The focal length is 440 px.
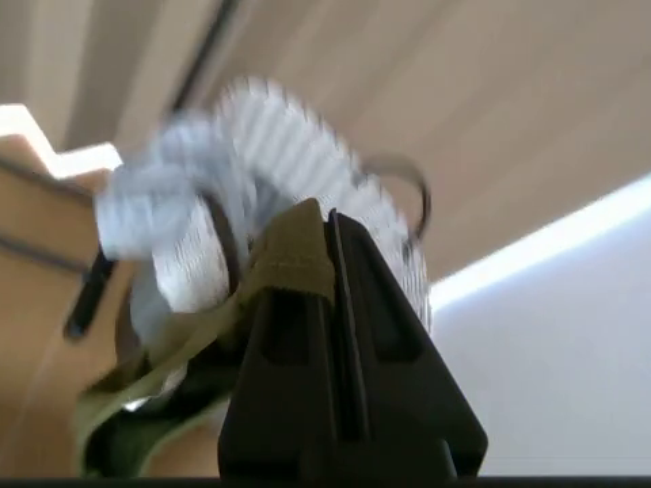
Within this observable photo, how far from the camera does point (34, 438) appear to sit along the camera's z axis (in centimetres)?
65.4

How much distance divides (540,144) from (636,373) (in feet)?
1.420

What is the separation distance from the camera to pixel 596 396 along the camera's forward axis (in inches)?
32.20

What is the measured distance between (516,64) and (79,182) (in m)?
0.855

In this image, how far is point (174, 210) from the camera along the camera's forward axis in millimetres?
459

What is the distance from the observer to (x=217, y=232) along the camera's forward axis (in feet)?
1.502

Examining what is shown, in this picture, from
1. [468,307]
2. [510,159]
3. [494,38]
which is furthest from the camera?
[468,307]

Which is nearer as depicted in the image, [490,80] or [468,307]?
[490,80]

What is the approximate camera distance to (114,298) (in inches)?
32.39

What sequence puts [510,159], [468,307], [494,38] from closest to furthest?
[494,38] < [510,159] < [468,307]

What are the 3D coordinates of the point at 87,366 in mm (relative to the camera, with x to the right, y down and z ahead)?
(-424, 219, 747)

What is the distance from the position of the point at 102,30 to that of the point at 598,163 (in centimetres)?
91.8

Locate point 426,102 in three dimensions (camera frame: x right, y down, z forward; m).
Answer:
(0.172, -0.242, 0.760)

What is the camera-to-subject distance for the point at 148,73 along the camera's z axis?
763 millimetres

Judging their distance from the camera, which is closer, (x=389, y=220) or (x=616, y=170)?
(x=389, y=220)

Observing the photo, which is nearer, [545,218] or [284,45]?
[284,45]

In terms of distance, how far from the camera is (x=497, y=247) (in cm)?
109.9

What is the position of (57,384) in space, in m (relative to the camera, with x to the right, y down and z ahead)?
(-0.455, 0.239, 0.707)

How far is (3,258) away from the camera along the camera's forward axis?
74.5cm

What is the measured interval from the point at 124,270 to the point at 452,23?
2.390 feet

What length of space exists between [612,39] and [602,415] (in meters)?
0.617

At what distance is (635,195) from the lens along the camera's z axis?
36.14 inches

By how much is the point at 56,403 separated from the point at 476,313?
91.9 centimetres
